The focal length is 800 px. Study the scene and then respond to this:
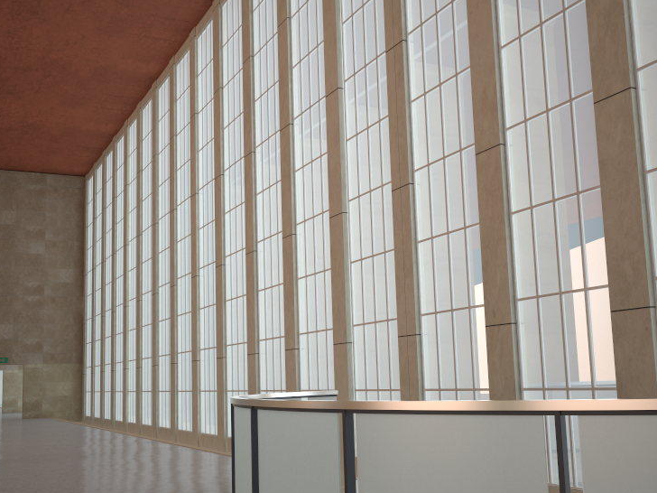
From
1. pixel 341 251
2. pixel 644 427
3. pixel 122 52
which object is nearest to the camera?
pixel 644 427

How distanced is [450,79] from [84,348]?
4483 centimetres

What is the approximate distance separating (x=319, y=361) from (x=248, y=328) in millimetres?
5408

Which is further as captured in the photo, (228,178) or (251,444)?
(228,178)

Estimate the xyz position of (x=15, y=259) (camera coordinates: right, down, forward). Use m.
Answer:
(-21.87, 0.93, 55.76)

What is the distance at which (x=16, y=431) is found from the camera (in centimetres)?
3854

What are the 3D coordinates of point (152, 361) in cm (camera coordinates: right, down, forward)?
(-859, 564, 3892)

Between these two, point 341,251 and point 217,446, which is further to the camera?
point 217,446

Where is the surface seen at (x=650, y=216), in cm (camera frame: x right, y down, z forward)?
(500, -47, 1245)

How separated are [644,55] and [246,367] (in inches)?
729

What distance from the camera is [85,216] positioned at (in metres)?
58.0

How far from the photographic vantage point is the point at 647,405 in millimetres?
5971

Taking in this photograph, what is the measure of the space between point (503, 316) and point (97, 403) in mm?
42046

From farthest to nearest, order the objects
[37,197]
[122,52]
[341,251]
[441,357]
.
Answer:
1. [37,197]
2. [122,52]
3. [341,251]
4. [441,357]

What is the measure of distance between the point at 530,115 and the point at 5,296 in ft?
158

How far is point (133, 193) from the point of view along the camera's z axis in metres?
45.0

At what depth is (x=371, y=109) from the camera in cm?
2069

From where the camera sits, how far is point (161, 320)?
38.2 metres

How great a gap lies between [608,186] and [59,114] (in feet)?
126

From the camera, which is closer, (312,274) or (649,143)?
(649,143)

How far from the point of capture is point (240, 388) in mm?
28318

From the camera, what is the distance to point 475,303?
16357 millimetres

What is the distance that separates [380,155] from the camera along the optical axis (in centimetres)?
2008
